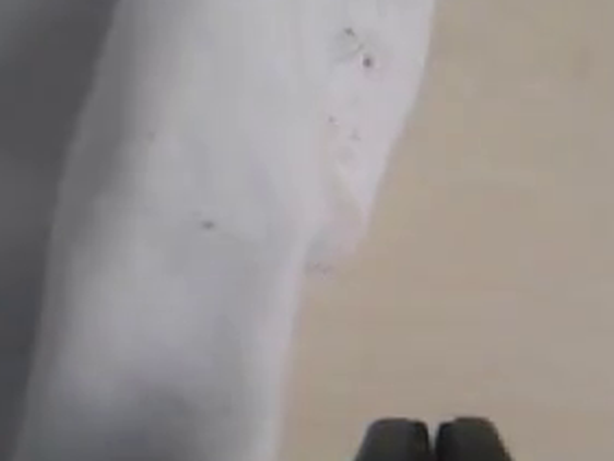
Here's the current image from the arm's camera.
Input: distance from camera to point (55, 427)?
Options: 49 mm | 159 mm | 89 mm | 286 mm
Output: 159 mm
Input: Give me the direct distance from point (285, 33) to point (55, 427).
Options: 132 mm | 66 mm
Output: 66 mm
Input: What's the camera depth reading for point (7, 193)?
Options: 76 mm | 165 mm
Output: 165 mm
Input: How far off is point (130, 263) from point (492, 298)?
Options: 15 mm | 24 mm | 38 mm | 59 mm
Output: 59 mm
Input: what depth is point (173, 254) at
Options: 243 mm | 160 mm | 105 mm | 369 mm
Output: 160 mm
Input: Work out how far point (130, 263) is from the camera's viewpoint.
Options: 72 mm | 33 mm | 158 mm
Output: 158 mm
Input: Point (285, 33) is how far from the camera?
Options: 302 mm | 161 mm
Output: 161 mm
Input: how far between point (7, 193) and point (392, 193)
Options: 28 mm | 59 mm
Output: 59 mm
